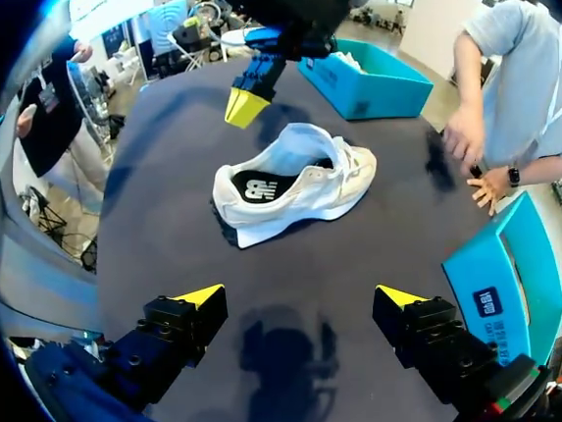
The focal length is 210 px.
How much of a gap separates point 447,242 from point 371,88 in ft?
1.283

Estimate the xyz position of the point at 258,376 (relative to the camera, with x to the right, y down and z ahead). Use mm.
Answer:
(-38, 228, 217)

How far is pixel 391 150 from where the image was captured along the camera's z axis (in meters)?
0.429

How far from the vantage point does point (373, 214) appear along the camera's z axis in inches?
13.50

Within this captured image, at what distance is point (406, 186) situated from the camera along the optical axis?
0.376 m

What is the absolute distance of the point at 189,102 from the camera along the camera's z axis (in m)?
0.532

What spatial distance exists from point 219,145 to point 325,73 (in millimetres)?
364

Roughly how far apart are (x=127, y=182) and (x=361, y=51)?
909 mm

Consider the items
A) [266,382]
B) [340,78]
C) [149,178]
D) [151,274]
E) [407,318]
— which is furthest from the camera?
[340,78]

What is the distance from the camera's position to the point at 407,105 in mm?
467

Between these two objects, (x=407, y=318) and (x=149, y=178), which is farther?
(x=149, y=178)

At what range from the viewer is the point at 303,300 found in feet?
0.898

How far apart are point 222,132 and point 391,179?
1.292 ft

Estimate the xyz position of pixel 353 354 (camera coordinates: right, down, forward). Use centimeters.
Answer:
(9.9, 20.7, 23.0)

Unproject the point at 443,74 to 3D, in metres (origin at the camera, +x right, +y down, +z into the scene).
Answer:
(3.839, -3.420, 2.979)

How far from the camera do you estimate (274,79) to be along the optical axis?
164 millimetres

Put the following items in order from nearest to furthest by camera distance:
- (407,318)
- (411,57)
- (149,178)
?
(407,318), (149,178), (411,57)

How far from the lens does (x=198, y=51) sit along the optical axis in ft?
6.155

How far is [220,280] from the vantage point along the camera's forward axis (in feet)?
0.944

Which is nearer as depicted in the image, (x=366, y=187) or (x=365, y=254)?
(x=365, y=254)

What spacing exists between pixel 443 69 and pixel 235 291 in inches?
234.32

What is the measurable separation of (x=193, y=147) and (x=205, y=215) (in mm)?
186
